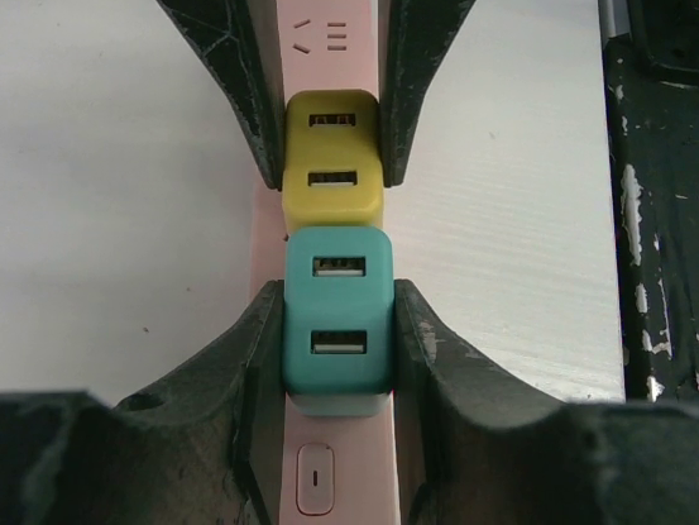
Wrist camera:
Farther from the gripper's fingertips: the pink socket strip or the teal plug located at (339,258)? pink socket strip
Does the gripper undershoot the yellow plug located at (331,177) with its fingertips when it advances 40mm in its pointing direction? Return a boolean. False
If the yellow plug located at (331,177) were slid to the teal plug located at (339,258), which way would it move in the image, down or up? down
